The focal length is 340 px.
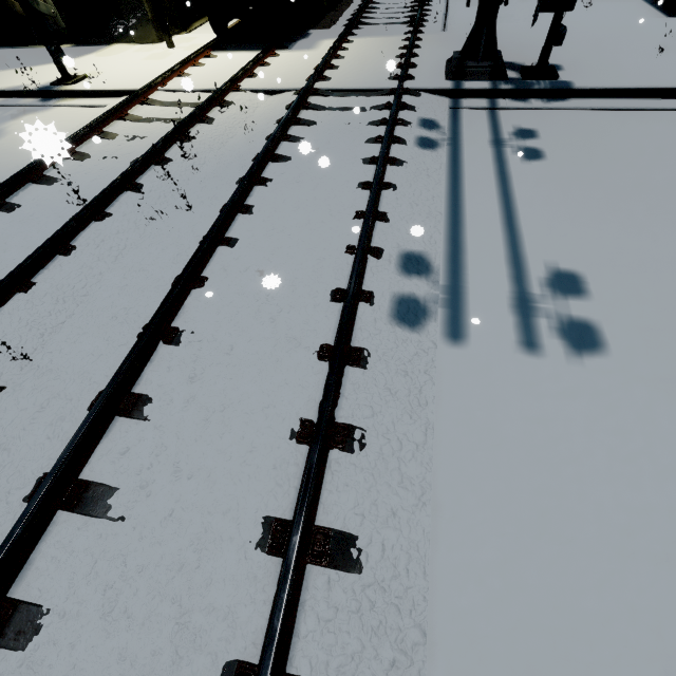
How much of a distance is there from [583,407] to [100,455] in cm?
445

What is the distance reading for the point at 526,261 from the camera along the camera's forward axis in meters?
4.39

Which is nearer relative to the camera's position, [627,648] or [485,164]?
[627,648]

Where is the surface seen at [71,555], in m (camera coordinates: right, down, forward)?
(-2.03, 1.65, 2.57)

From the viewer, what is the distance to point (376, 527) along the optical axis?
8.51 feet

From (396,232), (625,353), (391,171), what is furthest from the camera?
(391,171)

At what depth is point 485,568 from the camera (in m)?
2.49

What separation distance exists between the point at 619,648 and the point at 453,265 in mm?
3726

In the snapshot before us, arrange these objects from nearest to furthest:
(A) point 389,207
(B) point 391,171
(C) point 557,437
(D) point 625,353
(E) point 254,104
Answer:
(C) point 557,437
(D) point 625,353
(A) point 389,207
(B) point 391,171
(E) point 254,104

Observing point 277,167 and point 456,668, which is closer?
point 456,668

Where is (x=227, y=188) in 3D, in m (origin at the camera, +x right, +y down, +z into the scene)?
(-1.84, -2.49, 5.63)

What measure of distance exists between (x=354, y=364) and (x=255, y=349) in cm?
109

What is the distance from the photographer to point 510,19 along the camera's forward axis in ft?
38.3

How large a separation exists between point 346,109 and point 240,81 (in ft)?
10.9

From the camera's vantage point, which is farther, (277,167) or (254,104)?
(254,104)

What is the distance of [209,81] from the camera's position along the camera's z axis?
8758 mm

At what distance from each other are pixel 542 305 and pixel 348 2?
17033mm

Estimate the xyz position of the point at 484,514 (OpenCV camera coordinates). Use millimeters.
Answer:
(1167, 1412, 2697)

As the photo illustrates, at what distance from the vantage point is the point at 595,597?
236 centimetres

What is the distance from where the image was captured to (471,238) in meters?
4.75

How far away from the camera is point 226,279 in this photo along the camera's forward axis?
14.1ft

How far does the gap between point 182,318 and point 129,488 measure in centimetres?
187

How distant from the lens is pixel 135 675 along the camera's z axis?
7.07 ft
